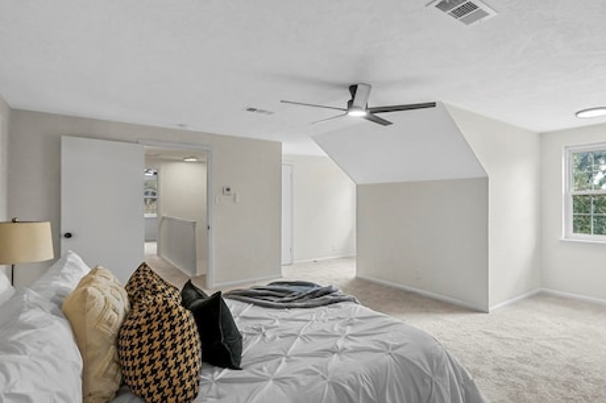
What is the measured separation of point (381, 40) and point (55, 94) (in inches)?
126

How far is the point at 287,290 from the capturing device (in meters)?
2.73

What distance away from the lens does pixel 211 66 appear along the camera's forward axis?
2816 mm

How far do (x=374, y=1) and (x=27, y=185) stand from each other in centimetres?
437

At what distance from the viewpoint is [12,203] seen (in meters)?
4.38

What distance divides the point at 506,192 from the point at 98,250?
5053 mm

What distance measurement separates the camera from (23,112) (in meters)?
4.44

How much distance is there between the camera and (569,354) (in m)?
2.83

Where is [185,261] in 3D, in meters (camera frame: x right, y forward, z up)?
(-2.02, 6.68, -1.05)

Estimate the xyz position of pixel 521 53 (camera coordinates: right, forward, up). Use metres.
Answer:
(1.50, 2.30, 1.02)

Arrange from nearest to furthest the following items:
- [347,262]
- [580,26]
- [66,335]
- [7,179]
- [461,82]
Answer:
[66,335] < [580,26] < [461,82] < [7,179] < [347,262]

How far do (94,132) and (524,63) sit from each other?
473 cm

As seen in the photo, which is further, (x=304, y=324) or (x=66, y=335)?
(x=304, y=324)

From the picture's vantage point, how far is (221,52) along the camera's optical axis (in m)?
2.54

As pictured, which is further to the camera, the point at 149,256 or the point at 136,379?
the point at 149,256

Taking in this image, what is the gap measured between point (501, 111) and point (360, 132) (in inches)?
67.9

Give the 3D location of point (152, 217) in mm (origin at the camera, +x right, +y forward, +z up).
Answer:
(-4165, 10868, -463)

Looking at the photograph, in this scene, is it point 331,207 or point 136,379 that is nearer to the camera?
point 136,379

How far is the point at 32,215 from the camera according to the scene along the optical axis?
4457mm

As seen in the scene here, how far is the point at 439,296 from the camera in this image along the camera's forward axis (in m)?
4.63

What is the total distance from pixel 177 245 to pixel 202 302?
5.69 m

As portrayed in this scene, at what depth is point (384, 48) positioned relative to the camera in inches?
91.8

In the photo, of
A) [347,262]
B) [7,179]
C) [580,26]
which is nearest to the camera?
[580,26]
